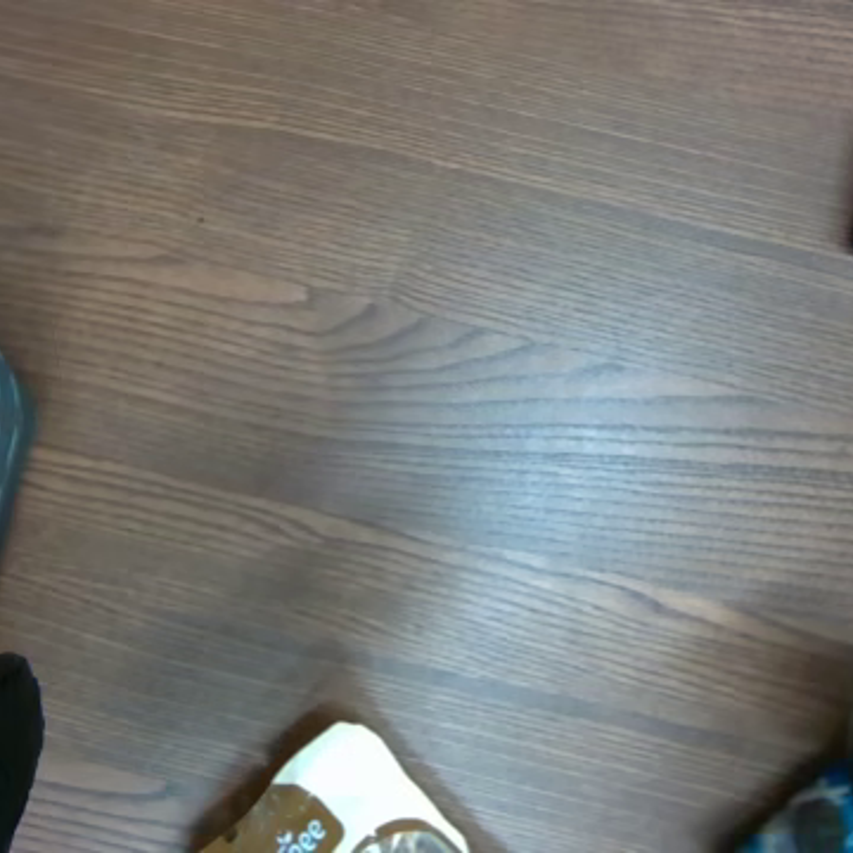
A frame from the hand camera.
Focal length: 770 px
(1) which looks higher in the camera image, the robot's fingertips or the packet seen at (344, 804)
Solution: In the camera image, the robot's fingertips appear higher than the packet seen at (344, 804).
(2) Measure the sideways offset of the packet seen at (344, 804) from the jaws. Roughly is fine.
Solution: Should be 5 cm left.
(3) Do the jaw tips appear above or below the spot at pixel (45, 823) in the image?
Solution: The jaw tips appear above the spot at pixel (45, 823) in the image.
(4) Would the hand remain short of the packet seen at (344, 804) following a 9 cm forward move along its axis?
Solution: yes
